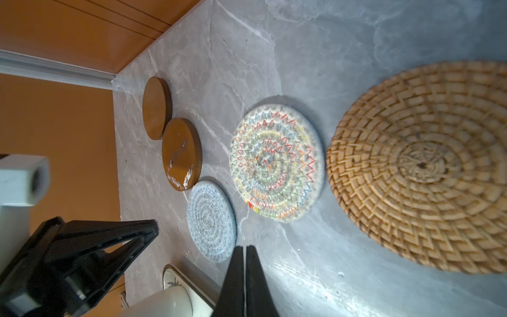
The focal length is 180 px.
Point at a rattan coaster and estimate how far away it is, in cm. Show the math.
Location: (418, 152)
Edges: (416, 68), (416, 262)
Apparent span = 262 - 68 = 194 px
True span: about 10.8 cm
Distance = focal length * true span / apparent span = 180 * 10.8 / 194 = 10.0 cm
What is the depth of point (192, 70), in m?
0.26
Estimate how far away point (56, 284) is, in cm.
14.6
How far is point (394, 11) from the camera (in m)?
0.11
